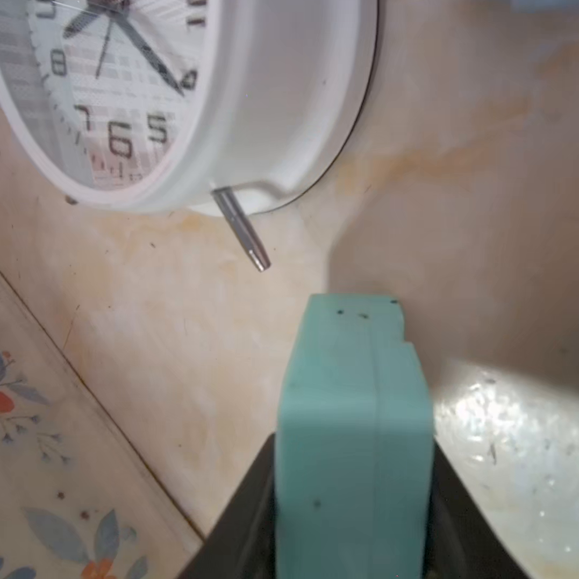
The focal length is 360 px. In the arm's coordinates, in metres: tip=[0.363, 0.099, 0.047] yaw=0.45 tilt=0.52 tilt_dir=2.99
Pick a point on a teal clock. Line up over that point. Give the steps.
Teal clock: at (352, 377)
Going straight down, the gripper lands at: (343, 460)
Gap right in the image ≈ 0.007 m
Gap up in the image ≈ 0.029 m
Image right, in the arm's axes = (cos(yaw), sin(yaw)) = (cos(0.45), sin(0.45)) = (0.900, 0.435)
Image up, in the arm's axes = (-sin(yaw), cos(yaw)) = (-0.435, 0.900)
Move = gap right · image right + gap up · image up = 0.007 · (0.900, 0.435) + 0.029 · (-0.435, 0.900) = (-0.006, 0.029) m
Target = tip + move = (0.363, 0.099) + (-0.006, 0.029) = (0.357, 0.128) m
Distance to move = √((-0.006)² + 0.029²) = 0.030 m
Lined up before moving (within 0.02 m)? 0.030 ≥ 0.02, so no
